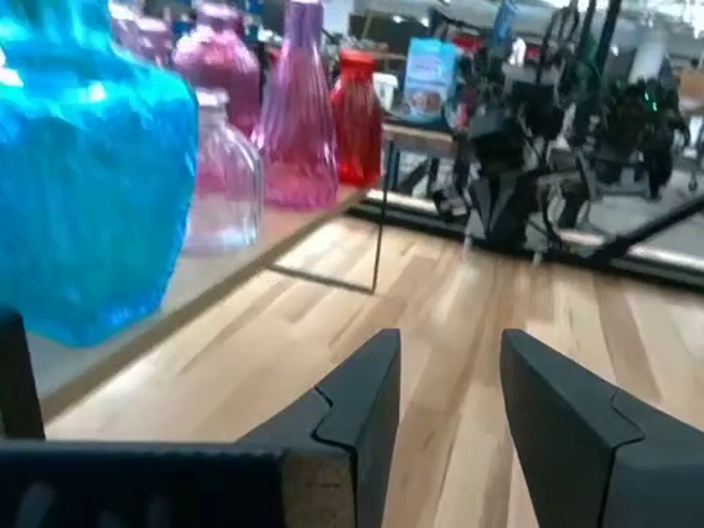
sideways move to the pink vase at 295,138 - Left 9.5 cm
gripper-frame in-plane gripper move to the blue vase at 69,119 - Left 11.0 cm; up 4.9 cm
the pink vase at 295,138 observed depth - 33.6 cm
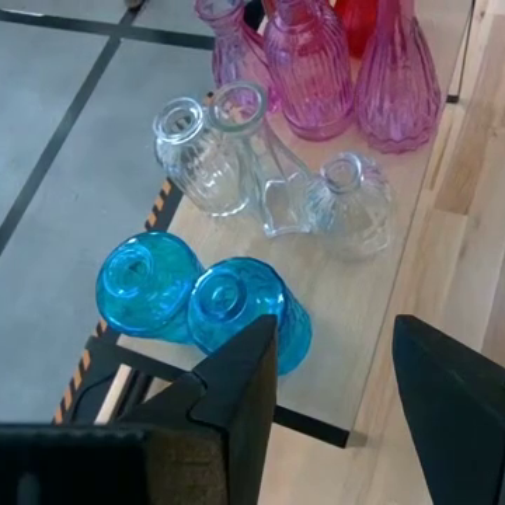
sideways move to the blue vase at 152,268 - Left 10.1 cm
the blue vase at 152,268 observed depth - 27.7 cm
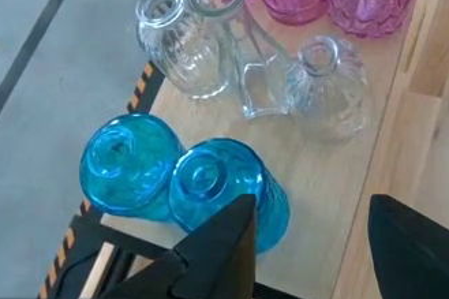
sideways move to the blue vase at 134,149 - Left 10.1 cm
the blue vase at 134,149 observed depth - 27.7 cm
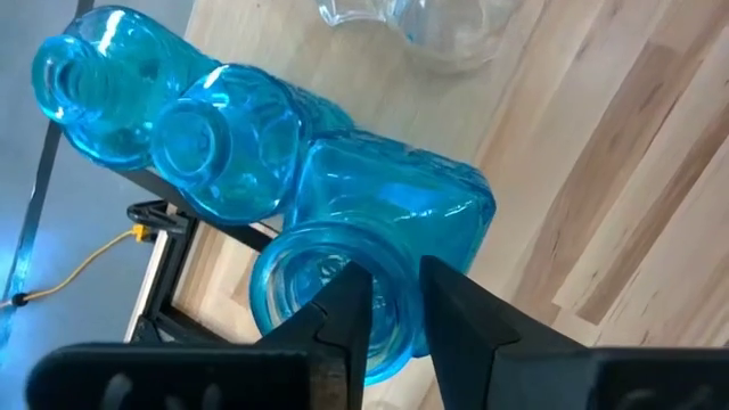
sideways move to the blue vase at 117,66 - Left 11.1 cm
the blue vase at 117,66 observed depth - 14.7 cm
